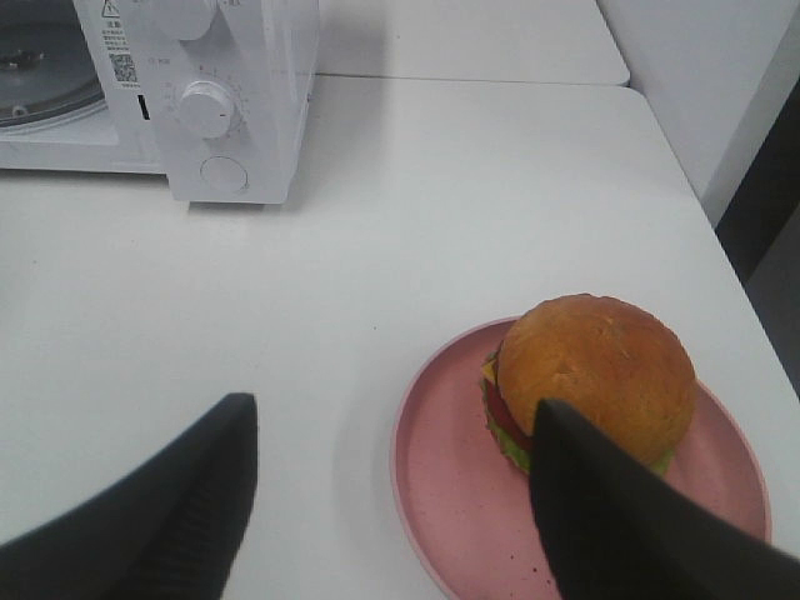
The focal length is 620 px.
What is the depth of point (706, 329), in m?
0.438
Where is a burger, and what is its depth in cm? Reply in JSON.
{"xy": [589, 375], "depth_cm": 29.1}
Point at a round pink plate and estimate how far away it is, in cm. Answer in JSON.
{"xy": [463, 461], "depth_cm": 35.3}
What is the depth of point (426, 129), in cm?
60.3
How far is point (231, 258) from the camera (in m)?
0.484
